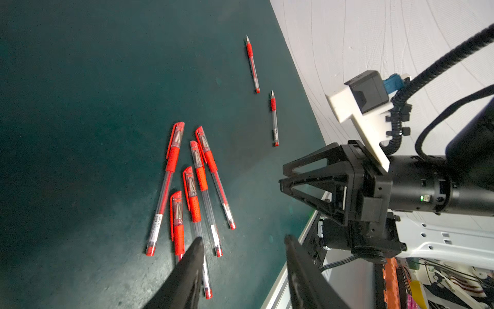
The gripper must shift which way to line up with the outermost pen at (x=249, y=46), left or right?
In this image, the outermost pen at (x=249, y=46) sits on the gripper's right.
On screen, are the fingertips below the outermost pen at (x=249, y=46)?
Yes.
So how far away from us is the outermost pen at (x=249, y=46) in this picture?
The z-distance from the camera to the outermost pen at (x=249, y=46) is 39.3 centimetres.
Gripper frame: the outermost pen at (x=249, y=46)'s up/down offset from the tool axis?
Relative to where the jaws point in the wrist view, the outermost pen at (x=249, y=46) is 10.5 centimetres up.
